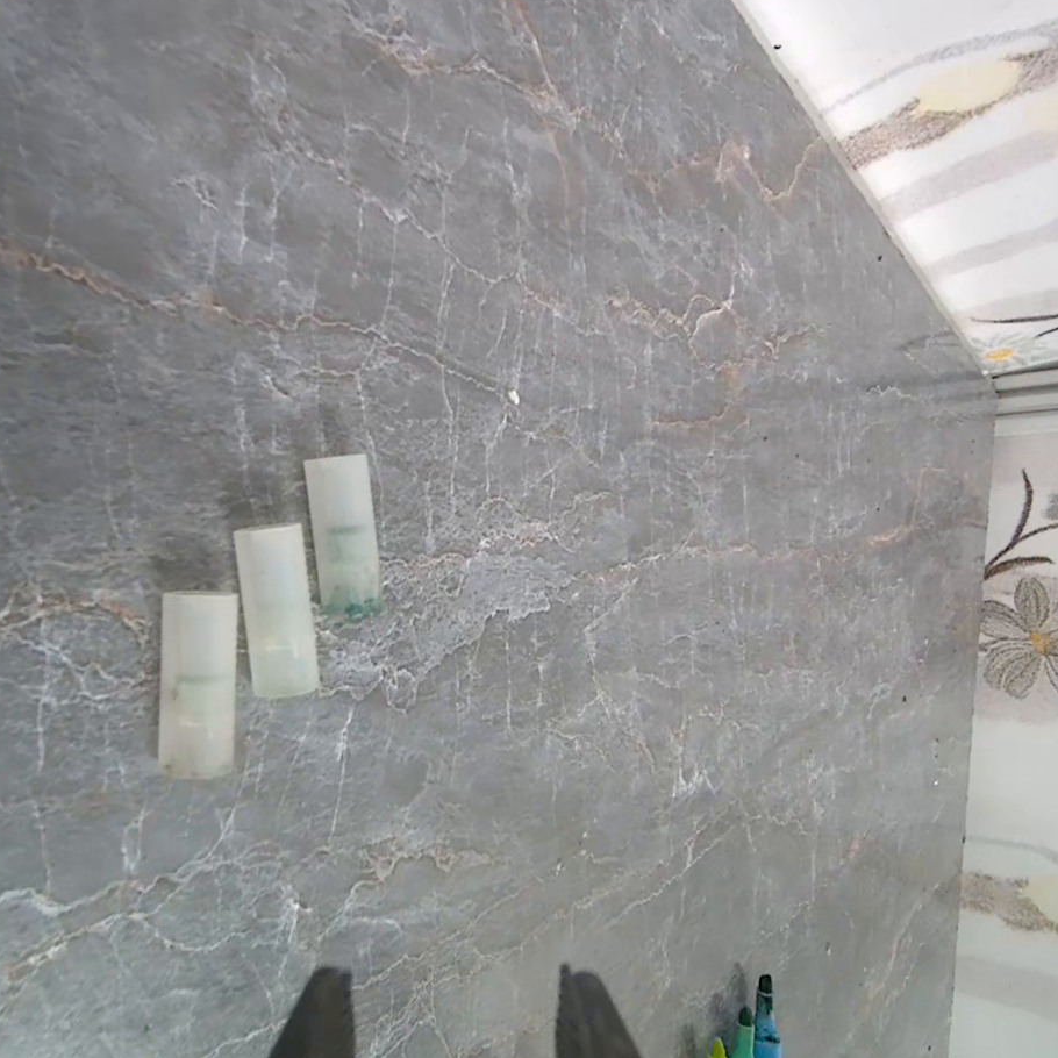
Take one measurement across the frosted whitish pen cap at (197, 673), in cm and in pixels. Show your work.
Actual size ≈ 3.6 cm
Opposite edges: (195, 778), (200, 592)
Size in the image = √((200 − 195)² + (778 − 592)²) = 186 px
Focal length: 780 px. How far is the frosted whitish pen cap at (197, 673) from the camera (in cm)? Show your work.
Distance from the camera = focal length × actual size / size in the image = 780 × 3.6 / 186 = 15.1 cm
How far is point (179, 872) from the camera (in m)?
0.169
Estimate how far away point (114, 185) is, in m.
0.157
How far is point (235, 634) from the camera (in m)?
0.176
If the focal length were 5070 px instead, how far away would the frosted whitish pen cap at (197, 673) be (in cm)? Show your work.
Distance from the camera = focal length × actual size / size in the image = 5070 × 3.6 / 186 = 98.1 cm
